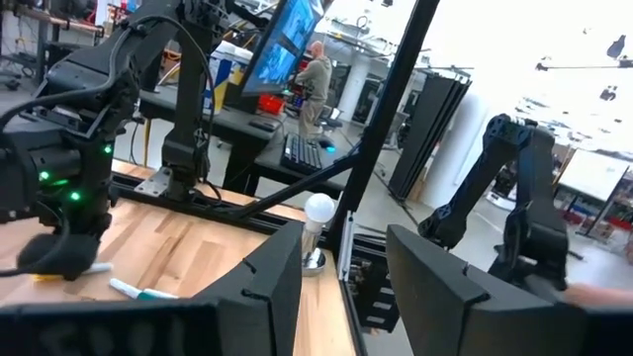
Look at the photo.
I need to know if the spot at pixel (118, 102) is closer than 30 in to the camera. yep
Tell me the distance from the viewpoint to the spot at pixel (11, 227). about 18.7 in
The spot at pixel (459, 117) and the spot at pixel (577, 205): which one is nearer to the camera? the spot at pixel (459, 117)
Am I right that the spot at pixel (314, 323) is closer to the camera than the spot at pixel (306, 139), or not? yep
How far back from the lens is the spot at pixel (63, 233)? about 14.3 in
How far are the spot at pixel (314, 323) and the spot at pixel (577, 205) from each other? about 224.6 in
